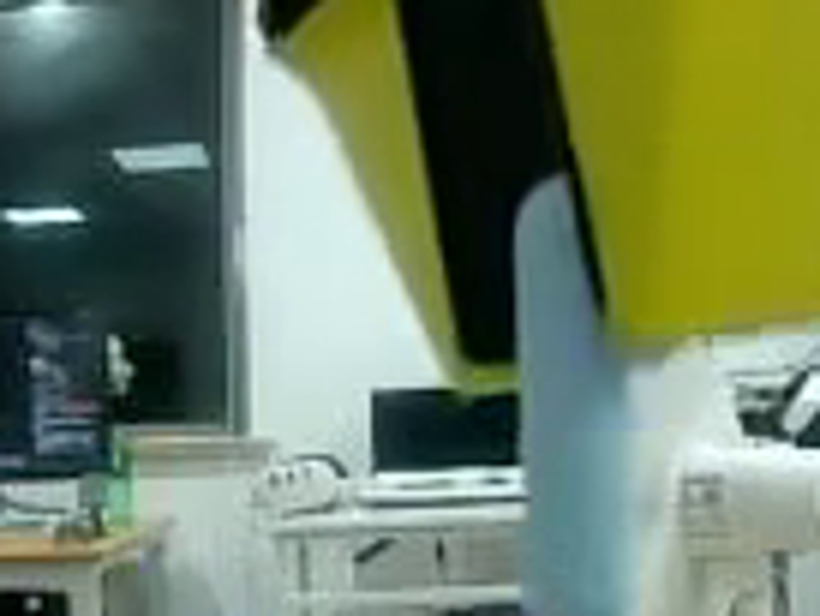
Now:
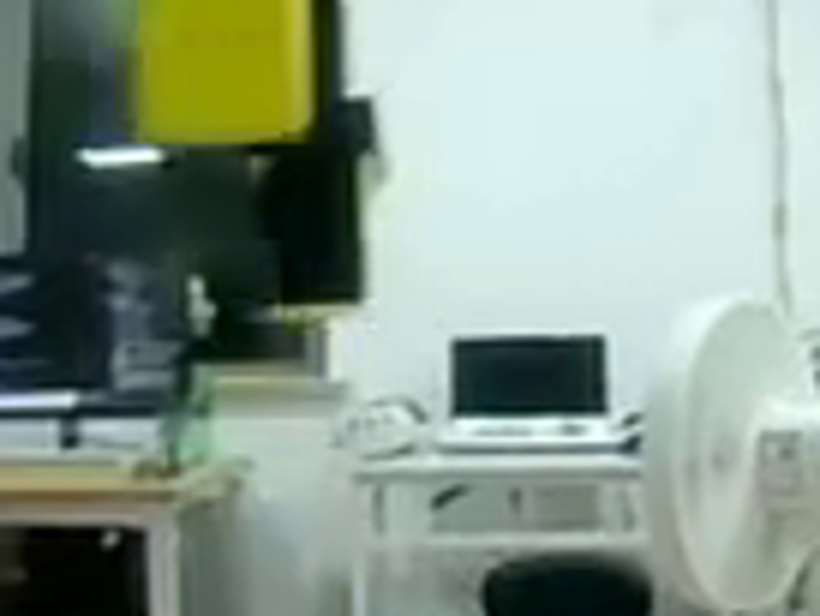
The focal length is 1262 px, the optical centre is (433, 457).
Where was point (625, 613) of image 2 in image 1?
out of view
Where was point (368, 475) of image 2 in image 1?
[290, 532]
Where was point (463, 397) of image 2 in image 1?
[384, 451]
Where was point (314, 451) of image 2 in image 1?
[235, 510]
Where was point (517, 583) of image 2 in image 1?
out of view
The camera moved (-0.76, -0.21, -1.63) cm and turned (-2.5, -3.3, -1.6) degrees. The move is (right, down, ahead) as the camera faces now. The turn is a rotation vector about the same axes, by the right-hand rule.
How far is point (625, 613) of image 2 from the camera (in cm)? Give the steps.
Same point in image 1: out of view, so can't triangulate
Estimated depth ≈ 195.7 cm
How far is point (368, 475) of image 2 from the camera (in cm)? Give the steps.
Same point in image 1: (290, 532)
Lens distortion: small
Without the rotation = (290, 532) rotated by (2.5, 3.3, 1.6) degrees = (362, 474)
Shift in x = 362 − 368 = -6 px, too small to triangulate
Estimated depth ≈ 209.3 cm
